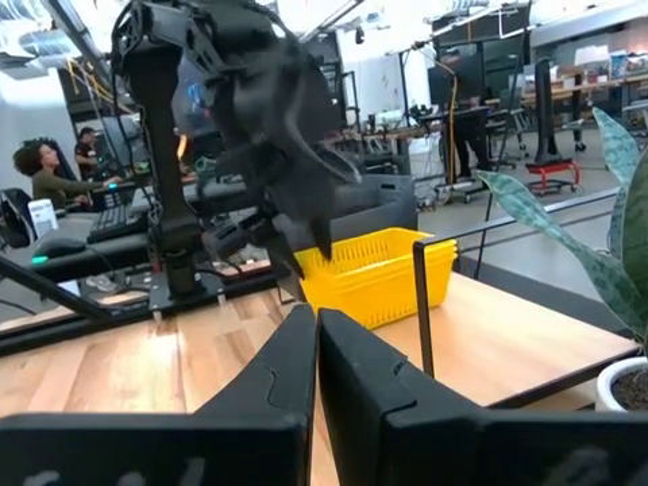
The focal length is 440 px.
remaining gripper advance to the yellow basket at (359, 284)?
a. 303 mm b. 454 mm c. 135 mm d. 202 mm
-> a
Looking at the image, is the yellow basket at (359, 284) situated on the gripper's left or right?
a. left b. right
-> b
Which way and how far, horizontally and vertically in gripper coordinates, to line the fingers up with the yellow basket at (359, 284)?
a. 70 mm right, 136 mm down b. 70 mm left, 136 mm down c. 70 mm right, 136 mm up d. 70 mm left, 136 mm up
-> a
